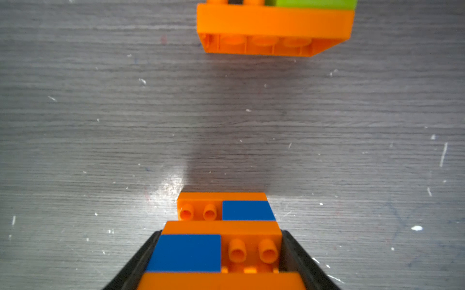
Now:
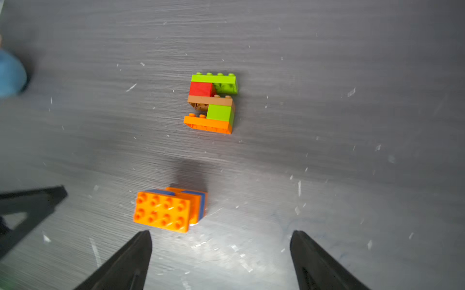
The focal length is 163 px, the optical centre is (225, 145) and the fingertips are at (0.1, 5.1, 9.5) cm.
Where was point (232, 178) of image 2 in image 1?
[313, 156]
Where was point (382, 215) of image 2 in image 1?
out of view
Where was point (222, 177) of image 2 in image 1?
[293, 158]
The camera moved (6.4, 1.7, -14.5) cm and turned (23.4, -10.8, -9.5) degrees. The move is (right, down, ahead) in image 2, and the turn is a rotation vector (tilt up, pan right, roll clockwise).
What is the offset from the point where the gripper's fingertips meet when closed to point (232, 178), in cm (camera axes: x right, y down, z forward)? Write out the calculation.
Match in image 1: (313, 156)
Lens distortion: small
With the camera's turn undone = (313, 156) rotated by (-23.4, 10.8, 9.5) degrees = (366, 260)
Shift in x = 366 − 232 = 134 px
Pixels from centre = 366 − 225 = 141 px
Depth = (focal length × move right − pixels from centre × move ahead) ÷ shift = (163 × 6.4 − 141 × (-14.5)) ÷ 134 = (1043.2 − (-2044.5)) ÷ 134 = 3087.7 ÷ 134 = 23.0 cm
Right of the camera ≈ 1.0 cm
Down from the camera ≈ 4.3 cm
Offset = (right, down, depth) − fingertips = (1.0, 4.3, 23.0) − (0.1, 5.1, 9.5) = (0.9, -0.8, 13.5) cm
Between the fingers? no
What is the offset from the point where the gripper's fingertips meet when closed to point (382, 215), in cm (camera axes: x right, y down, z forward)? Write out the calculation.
Match in image 1: out of view, so can't triangulate
Depth ≈ 18.8 cm
Right of the camera ≈ 18.2 cm
Down from the camera ≈ 7.6 cm
Offset = (right, down, depth) − fingertips = (18.2, 7.6, 18.8) − (0.1, 5.1, 9.5) = (18.1, 2.5, 9.3) cm
Between the fingers? no
